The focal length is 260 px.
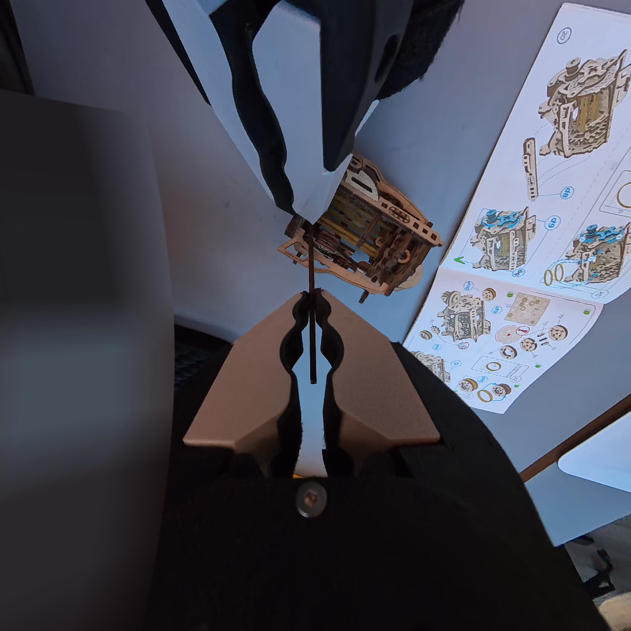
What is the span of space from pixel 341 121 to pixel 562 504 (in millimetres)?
573

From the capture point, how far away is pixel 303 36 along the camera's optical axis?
2.40 inches

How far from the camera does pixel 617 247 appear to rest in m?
0.195

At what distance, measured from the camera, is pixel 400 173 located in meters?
0.195

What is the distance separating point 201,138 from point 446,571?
259 millimetres

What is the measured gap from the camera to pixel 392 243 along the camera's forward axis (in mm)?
156

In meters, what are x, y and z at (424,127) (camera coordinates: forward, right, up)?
(0.179, 0.073, 0.127)

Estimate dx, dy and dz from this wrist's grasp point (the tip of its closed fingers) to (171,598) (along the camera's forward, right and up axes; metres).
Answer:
(-0.114, -0.020, -0.055)

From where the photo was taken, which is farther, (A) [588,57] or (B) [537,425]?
(B) [537,425]

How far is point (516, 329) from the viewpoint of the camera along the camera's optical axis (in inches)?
9.52

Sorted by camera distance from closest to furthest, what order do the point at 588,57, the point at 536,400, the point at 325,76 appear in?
the point at 325,76 < the point at 588,57 < the point at 536,400

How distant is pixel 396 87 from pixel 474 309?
0.204 meters

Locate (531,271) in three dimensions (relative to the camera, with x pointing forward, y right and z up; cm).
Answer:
(21.4, 17.5, 3.6)

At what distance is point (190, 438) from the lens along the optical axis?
6.5 centimetres

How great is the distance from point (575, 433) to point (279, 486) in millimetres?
413

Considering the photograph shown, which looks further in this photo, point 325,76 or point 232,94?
point 232,94

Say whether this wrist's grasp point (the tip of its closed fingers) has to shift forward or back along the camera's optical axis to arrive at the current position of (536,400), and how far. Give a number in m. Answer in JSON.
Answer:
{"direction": "forward", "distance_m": 0.136}

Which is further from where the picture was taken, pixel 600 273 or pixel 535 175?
pixel 600 273

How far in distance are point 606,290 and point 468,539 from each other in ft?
0.898

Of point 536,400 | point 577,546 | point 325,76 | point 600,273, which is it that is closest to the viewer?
point 325,76

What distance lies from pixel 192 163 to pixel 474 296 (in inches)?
10.27

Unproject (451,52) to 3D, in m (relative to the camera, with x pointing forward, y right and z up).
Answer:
(0.158, 0.081, 0.157)

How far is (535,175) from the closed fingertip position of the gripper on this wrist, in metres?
0.177

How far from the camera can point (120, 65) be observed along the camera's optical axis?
0.604 ft

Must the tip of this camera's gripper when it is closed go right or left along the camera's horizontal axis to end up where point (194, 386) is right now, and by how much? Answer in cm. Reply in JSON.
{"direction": "left", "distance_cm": 3.4}

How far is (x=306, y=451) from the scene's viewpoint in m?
0.407

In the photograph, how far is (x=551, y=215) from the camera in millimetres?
192
